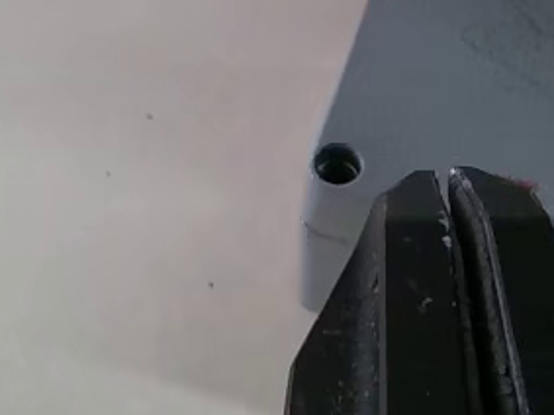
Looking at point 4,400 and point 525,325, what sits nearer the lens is point 525,325.
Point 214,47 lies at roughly two hundred three millimetres from the camera.
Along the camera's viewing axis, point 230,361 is one hundred sixty-six millimetres out.
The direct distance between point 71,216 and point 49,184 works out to ten millimetres.
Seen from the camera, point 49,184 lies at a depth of one hundred eighty-three millimetres.
